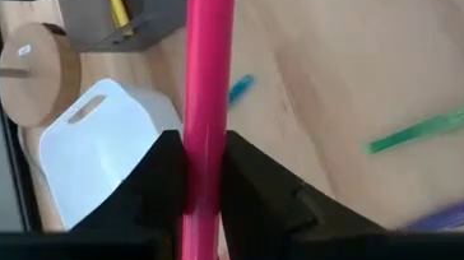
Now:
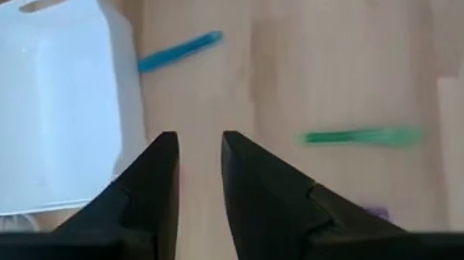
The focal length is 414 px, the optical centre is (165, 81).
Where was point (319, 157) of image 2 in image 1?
[391, 162]
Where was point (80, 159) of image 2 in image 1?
hidden
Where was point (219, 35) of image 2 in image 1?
[250, 77]
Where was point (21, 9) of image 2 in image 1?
[69, 121]
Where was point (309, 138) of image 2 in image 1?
[375, 147]
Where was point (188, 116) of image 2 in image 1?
hidden
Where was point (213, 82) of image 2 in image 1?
[261, 123]
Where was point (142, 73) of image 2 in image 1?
hidden
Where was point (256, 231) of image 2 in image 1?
on the gripper
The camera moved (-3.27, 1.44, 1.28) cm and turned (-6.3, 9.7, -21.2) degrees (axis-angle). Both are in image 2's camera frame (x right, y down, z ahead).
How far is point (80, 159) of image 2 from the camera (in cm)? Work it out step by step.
In image 1: hidden, so can't triangulate
Depth ~ 42.3 cm
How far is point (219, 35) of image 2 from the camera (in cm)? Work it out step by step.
In image 1: (250, 77)
Lens distortion: small
Without the rotation = (250, 77) rotated by (6.3, -9.7, 21.2) degrees = (184, 51)
Parallax in x = 184 - 219 = -35 px
Pixels from centre = 184 - 165 = 19 px
Depth = (focal length * move right - pixels from centre * move ahead) / parallax = (414 * (-3.27) - 19 * 1.28) / (-35) = (-1353.78 - 24.32) / (-35) = -1378.1 / (-35) = 39.4 cm
